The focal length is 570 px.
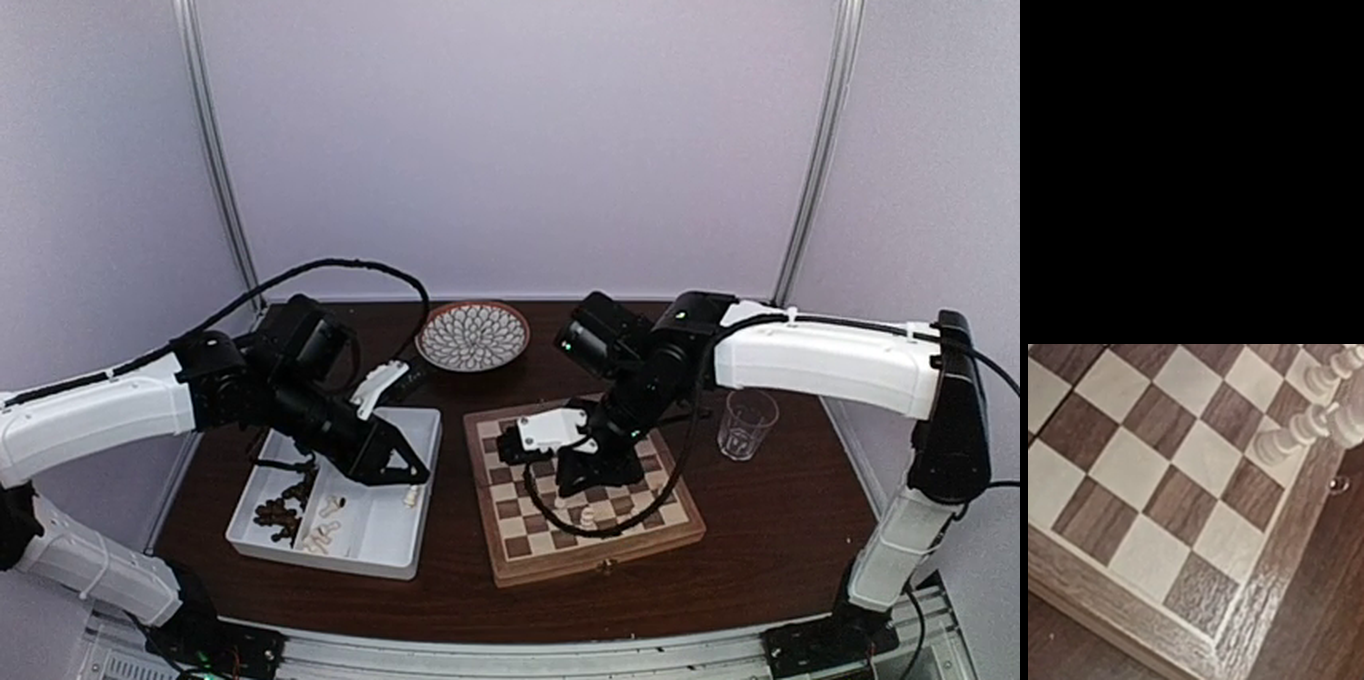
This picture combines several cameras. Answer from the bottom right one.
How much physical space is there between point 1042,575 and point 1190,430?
103mm

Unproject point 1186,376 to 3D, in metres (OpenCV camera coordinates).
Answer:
(-0.005, -0.070, 0.286)

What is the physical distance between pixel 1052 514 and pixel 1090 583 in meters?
0.033

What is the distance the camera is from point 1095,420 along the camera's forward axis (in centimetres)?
25.5

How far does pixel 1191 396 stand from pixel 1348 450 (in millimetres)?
130

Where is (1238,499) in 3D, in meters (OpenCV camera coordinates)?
(0.021, -0.006, 0.281)

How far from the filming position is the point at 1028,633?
0.241 metres

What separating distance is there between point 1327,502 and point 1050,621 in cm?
18.4

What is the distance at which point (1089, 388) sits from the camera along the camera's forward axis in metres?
0.258

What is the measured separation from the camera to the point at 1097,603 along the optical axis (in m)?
0.234

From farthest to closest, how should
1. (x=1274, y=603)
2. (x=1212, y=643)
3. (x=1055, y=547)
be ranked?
1. (x=1274, y=603)
2. (x=1212, y=643)
3. (x=1055, y=547)

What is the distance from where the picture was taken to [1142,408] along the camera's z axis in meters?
0.269

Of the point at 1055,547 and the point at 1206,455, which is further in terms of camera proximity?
the point at 1206,455

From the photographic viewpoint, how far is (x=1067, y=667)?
0.245 meters

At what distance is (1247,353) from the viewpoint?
0.310 meters

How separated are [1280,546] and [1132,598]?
8.6 cm

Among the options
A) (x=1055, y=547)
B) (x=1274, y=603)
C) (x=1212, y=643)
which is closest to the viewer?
(x=1055, y=547)

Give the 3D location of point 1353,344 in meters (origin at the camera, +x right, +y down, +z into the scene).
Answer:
(0.104, -0.113, 0.358)

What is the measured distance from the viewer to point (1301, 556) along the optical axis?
32.2cm

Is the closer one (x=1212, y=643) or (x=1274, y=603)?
(x=1212, y=643)

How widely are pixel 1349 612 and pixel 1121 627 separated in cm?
15.7

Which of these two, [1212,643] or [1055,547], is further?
[1212,643]

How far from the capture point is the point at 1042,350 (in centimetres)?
25.2
